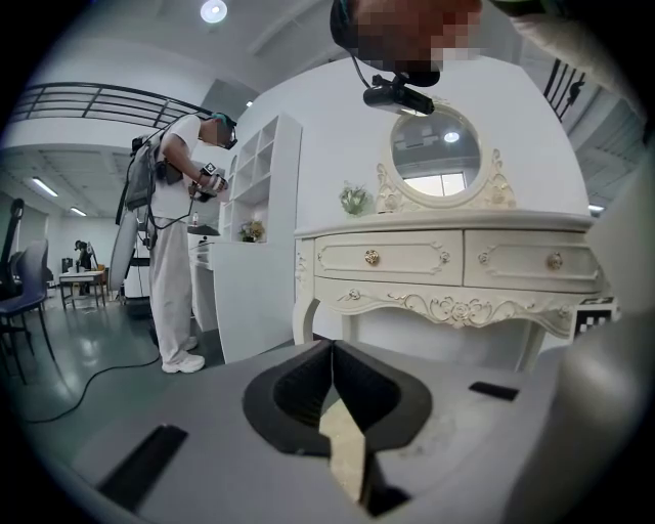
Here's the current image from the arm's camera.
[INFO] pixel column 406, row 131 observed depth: 648 mm.
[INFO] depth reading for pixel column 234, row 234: 1421 mm.
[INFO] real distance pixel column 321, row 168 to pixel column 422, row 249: 1001 mm.
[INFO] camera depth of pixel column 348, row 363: 84 mm.
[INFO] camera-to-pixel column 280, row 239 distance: 1088 mm.
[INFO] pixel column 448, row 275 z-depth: 281 mm.
